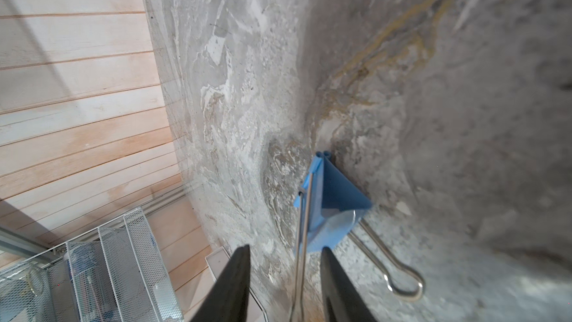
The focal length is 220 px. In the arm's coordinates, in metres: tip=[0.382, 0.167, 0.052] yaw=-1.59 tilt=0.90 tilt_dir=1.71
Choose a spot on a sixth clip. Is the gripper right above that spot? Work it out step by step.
Sixth clip: at (336, 191)
Going straight down, the gripper lands at: (315, 233)
Offset right in the picture: about 0.000 m
Offset up in the picture: about 0.019 m
Picture right, in the arm's axes = (cos(yaw), sin(yaw)) = (cos(-1.59), sin(-1.59)) = (-0.019, -1.000)
Picture up, in the arm's axes = (-sin(yaw), cos(yaw)) = (1.000, -0.019)
Move = offset right * picture right + offset up * picture up = 0.000 * (-0.019, -1.000) + 0.019 * (1.000, -0.019) = (0.019, 0.000) m
Target = tip + move = (0.382, 0.167) + (0.019, 0.000) = (0.401, 0.167) m
Distance to move = sqrt(0.019^2 + 0.000^2) = 0.019 m
Lined up (within 0.02 m)? 0.019 < 0.02, so yes
